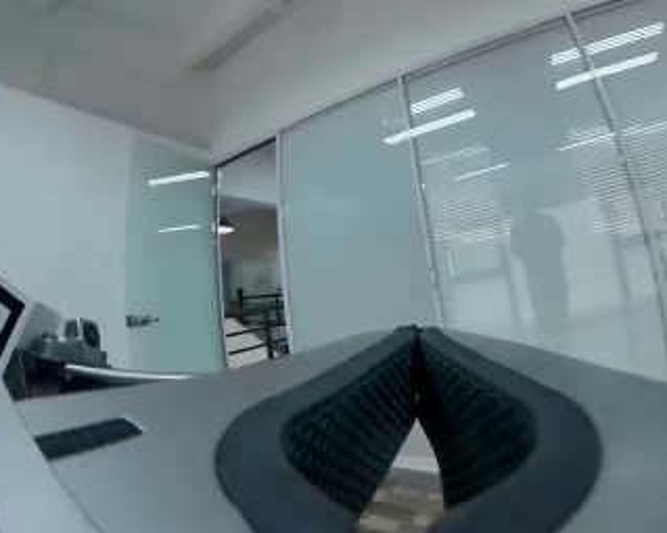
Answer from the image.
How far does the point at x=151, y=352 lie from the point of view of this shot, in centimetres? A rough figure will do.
216 cm
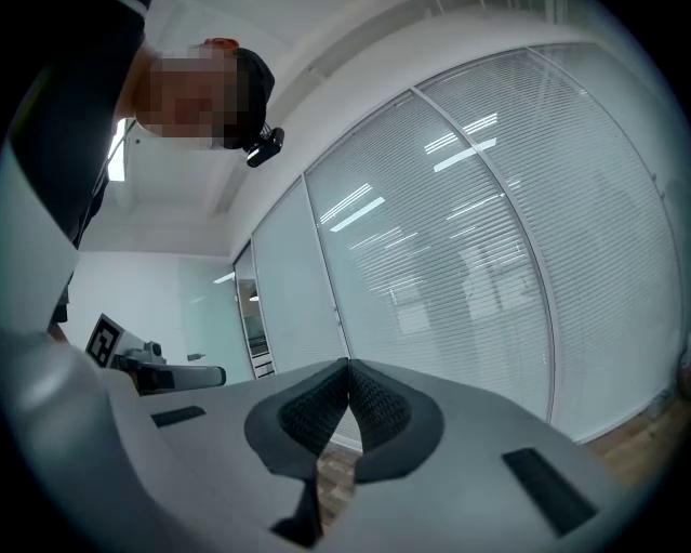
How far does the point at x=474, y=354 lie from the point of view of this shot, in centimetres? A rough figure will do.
53 cm
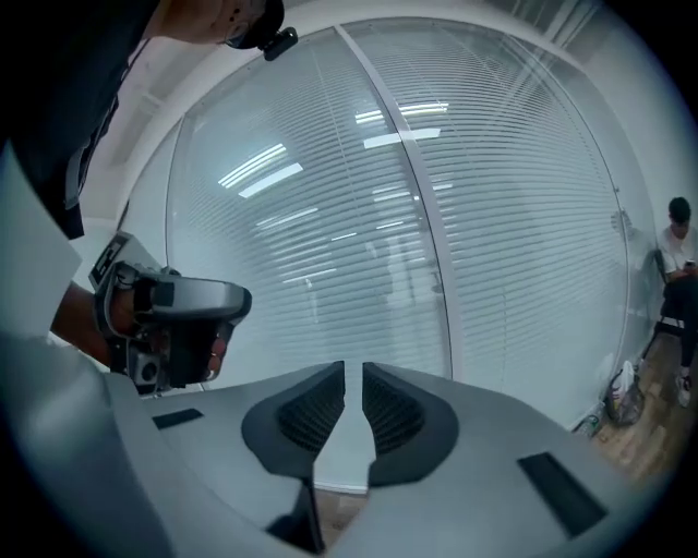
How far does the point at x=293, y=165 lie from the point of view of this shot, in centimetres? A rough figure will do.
39 cm
